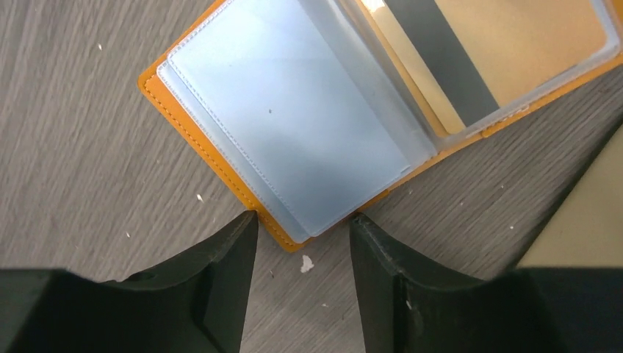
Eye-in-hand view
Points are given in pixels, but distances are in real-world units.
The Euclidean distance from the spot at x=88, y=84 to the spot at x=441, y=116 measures 15.2 cm.
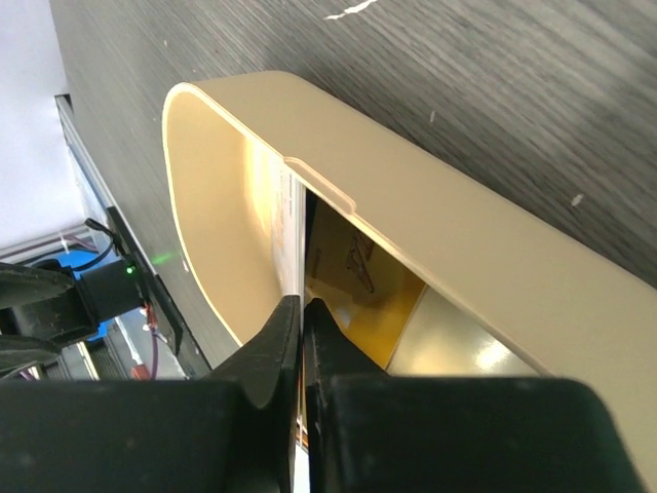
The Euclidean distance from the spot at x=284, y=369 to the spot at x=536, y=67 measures 8.1 cm.
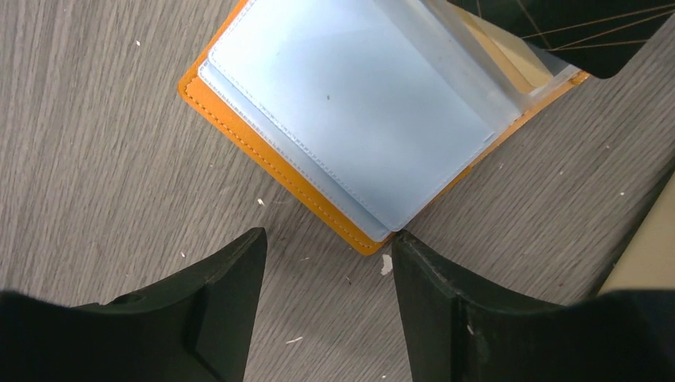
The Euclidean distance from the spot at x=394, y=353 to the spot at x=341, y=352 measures 2.7 cm.
